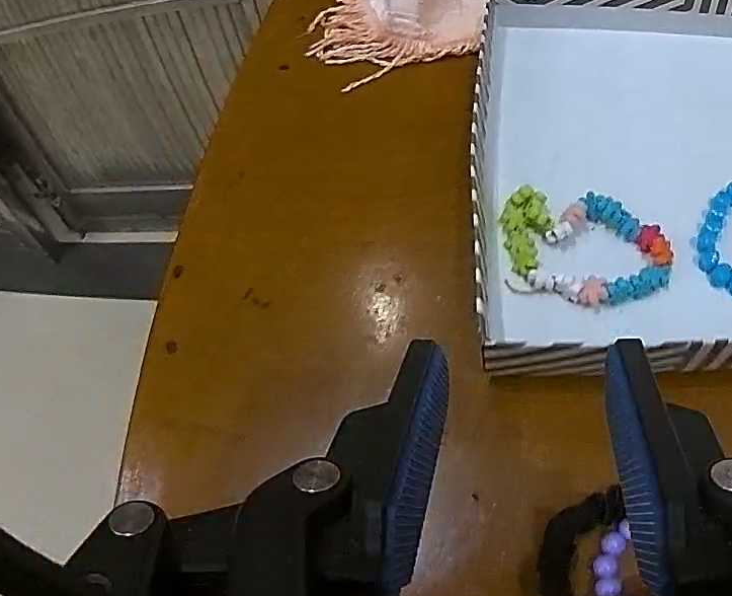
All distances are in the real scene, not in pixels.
Pixel (x=709, y=100) to pixel (x=68, y=376), how far? Roughly is fine.
roughly 1.32 m
Tell me the distance from the camera to pixel (x=68, y=376). Roughly is fine.
roughly 1.26 m
Could you estimate how much farther pixel (x=280, y=36) is from the camera than pixel (x=601, y=138)? Roughly is fine.
roughly 0.09 m
Which one is farther, camera-wise: pixel (x=434, y=89) or pixel (x=142, y=73)?
pixel (x=142, y=73)
Need depth of pixel (x=303, y=385) from the camera. Roughly is fine.
roughly 0.27 m
Give me the range from the camera to pixel (x=709, y=100). Roughly is fine.
roughly 0.29 m
